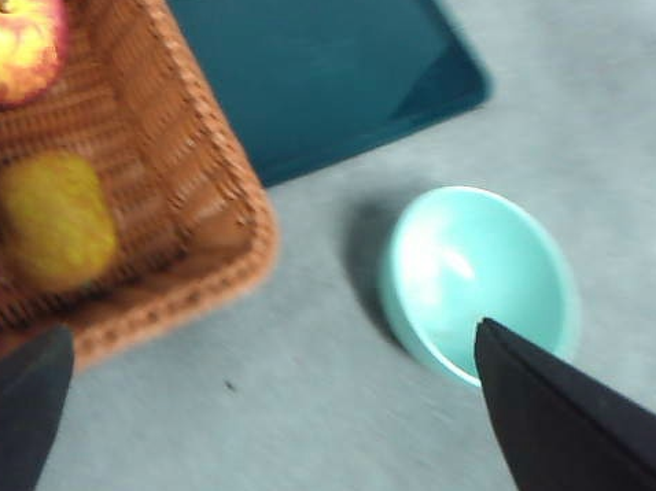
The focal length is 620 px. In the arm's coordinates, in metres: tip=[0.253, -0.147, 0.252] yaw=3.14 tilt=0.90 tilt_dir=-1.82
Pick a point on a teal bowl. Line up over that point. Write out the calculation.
Teal bowl: at (478, 277)
Spot straight below the gripper: (145, 461)
Error right in the image ≈ 0.214 m
Error up in the image ≈ 0.119 m
Image right, in the arm's axes = (cos(yaw), sin(yaw)) = (cos(3.14), sin(3.14)) = (-1.000, 0.002)
Image up, in the arm's axes = (-sin(yaw), cos(yaw)) = (-0.002, -1.000)
Move = error right * image right + error up * image up = 0.214 * (-1.000, 0.002) + 0.119 * (-0.002, -1.000) = (-0.214, -0.119) m
New position = tip + move = (0.253, -0.147) + (-0.214, -0.119) = (0.039, -0.266) m
Distance to move = sqrt((-0.214)^2 + (-0.119)^2) = 0.245 m
Lined up before the move (within 0.02 m)? 0.245 >= 0.02, so no
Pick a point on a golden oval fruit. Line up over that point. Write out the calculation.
Golden oval fruit: at (56, 218)
Spot straight below the gripper: (145, 461)
Error right in the image ≈ -0.058 m
Error up in the image ≈ 0.096 m
Image right, in the arm's axes = (cos(yaw), sin(yaw)) = (cos(3.14), sin(3.14)) = (-1.000, 0.002)
Image up, in the arm's axes = (-sin(yaw), cos(yaw)) = (-0.002, -1.000)
Move = error right * image right + error up * image up = -0.058 * (-1.000, 0.002) + 0.096 * (-0.002, -1.000) = (0.058, -0.096) m
New position = tip + move = (0.253, -0.147) + (0.058, -0.096) = (0.311, -0.243) m
Distance to move = sqrt(0.058^2 + (-0.096)^2) = 0.112 m
Lined up before the move (within 0.02 m)? 0.112 >= 0.02, so no
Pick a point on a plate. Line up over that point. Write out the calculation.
Plate: at (321, 52)
Spot straight below the gripper: (145, 461)
Error right in the image ≈ 0.100 m
Error up in the image ≈ 0.278 m
Image right, in the arm's axes = (cos(yaw), sin(yaw)) = (cos(3.14), sin(3.14)) = (-1.000, 0.002)
Image up, in the arm's axes = (-sin(yaw), cos(yaw)) = (-0.002, -1.000)
Move = error right * image right + error up * image up = 0.100 * (-1.000, 0.002) + 0.278 * (-0.002, -1.000) = (-0.101, -0.278) m
New position = tip + move = (0.253, -0.147) + (-0.101, -0.278) = (0.152, -0.425) m
Distance to move = sqrt((-0.101)^2 + (-0.278)^2) = 0.296 m
Lined up before the move (within 0.02 m)? 0.296 >= 0.02, so no
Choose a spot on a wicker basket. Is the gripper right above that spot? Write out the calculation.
Wicker basket: at (196, 157)
Spot straight below the gripper: (145, 461)
Error right in the image ≈ 0.007 m
Error up in the image ≈ 0.149 m
Image right, in the arm's axes = (cos(yaw), sin(yaw)) = (cos(3.14), sin(3.14)) = (-1.000, 0.002)
Image up, in the arm's axes = (-sin(yaw), cos(yaw)) = (-0.002, -1.000)
Move = error right * image right + error up * image up = 0.007 * (-1.000, 0.002) + 0.149 * (-0.002, -1.000) = (-0.007, -0.149) m
New position = tip + move = (0.253, -0.147) + (-0.007, -0.149) = (0.246, -0.296) m
Distance to move = sqrt((-0.007)^2 + (-0.149)^2) = 0.149 m
Lined up (within 0.02 m)? 0.149 >= 0.02, so no
